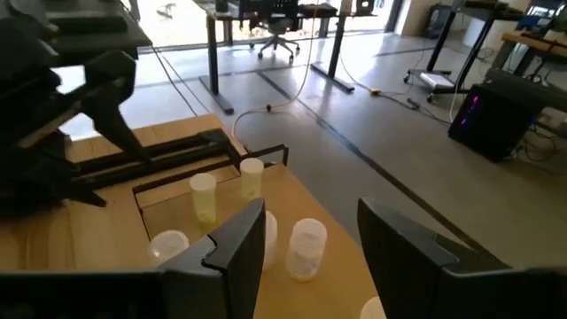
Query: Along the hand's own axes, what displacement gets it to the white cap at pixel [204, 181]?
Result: Left by 100 millimeters, down by 71 millimeters, forward by 176 millimeters
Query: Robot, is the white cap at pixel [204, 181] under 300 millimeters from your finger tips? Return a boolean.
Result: True
